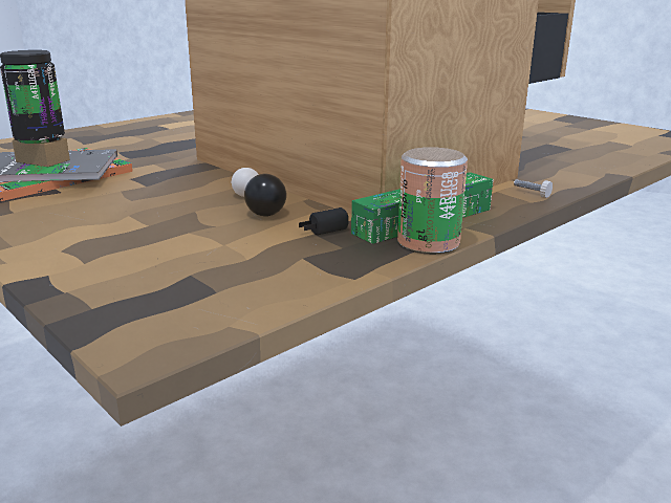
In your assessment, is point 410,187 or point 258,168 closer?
point 410,187

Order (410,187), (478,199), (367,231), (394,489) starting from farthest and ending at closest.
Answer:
(394,489)
(478,199)
(367,231)
(410,187)

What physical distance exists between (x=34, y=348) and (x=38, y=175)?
3.315ft

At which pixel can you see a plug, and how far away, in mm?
(326,221), 806 mm

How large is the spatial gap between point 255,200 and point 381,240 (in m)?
0.176

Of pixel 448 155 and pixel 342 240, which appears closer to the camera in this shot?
pixel 448 155

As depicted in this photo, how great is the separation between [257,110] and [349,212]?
22.9 cm

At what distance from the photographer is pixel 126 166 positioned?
106.6cm

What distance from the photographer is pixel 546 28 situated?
1.011 metres

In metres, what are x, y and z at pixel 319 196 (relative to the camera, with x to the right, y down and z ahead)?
(-0.023, -0.078, 0.928)

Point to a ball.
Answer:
(265, 195)

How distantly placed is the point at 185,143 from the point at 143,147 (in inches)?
3.17

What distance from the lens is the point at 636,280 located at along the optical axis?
2267mm

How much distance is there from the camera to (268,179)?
851mm

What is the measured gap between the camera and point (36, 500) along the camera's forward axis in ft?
4.230

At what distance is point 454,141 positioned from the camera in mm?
907

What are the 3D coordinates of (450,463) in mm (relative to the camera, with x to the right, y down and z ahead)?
(245, 454, 1410)

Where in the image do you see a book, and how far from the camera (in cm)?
[27,172], 97.8 cm

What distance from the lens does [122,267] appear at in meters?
0.721

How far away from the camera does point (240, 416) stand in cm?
154.8
